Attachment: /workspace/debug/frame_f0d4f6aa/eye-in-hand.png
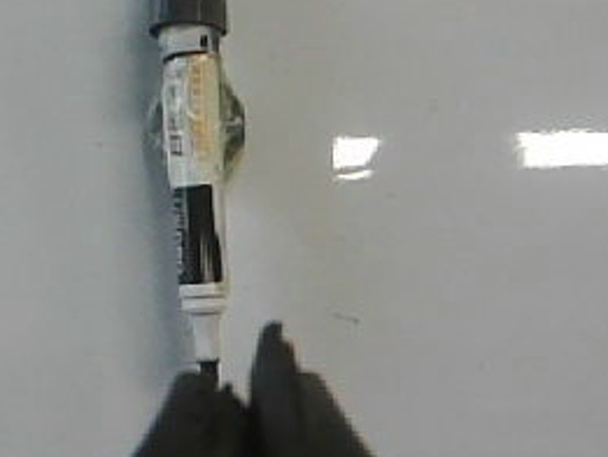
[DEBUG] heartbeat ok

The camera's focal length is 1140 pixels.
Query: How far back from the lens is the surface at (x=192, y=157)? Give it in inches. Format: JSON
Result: {"answer_in": 12.4}
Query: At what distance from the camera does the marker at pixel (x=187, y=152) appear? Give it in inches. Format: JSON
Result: {"answer_in": 12.4}
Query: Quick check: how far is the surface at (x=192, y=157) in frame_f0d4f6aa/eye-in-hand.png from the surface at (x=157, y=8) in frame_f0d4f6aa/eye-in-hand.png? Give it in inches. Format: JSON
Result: {"answer_in": 1.8}
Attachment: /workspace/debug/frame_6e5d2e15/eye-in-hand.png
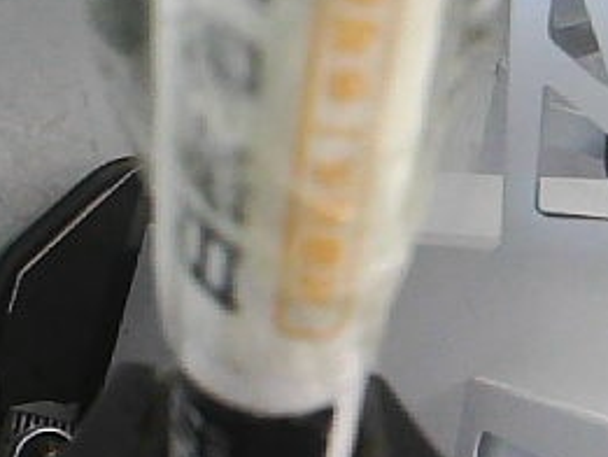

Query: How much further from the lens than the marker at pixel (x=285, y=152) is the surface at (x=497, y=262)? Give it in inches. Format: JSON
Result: {"answer_in": 19.1}
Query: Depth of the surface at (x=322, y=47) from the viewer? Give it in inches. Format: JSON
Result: {"answer_in": 2.6}
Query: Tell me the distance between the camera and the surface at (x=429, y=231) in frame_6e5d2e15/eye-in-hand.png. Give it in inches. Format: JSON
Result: {"answer_in": 25.8}
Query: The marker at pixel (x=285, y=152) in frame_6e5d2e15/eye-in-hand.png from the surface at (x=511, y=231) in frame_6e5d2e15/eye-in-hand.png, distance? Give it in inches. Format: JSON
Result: {"answer_in": 19.1}
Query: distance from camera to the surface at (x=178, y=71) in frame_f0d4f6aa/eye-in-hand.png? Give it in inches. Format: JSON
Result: {"answer_in": 12.6}
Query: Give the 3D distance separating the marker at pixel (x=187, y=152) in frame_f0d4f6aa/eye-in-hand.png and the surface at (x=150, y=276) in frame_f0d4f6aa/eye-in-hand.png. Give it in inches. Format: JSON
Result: {"answer_in": 1.6}
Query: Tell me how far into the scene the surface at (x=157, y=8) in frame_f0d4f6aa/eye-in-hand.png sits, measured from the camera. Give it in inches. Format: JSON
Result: {"answer_in": 12.7}
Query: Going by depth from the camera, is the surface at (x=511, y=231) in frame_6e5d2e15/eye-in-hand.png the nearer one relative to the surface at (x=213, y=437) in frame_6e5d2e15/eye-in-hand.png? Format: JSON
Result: {"answer": false}
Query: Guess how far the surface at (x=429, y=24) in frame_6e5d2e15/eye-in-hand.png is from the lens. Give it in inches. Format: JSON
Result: {"answer_in": 2.6}
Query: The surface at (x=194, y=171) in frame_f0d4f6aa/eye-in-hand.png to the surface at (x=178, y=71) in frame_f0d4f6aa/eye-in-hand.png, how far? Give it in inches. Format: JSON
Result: {"answer_in": 1.2}
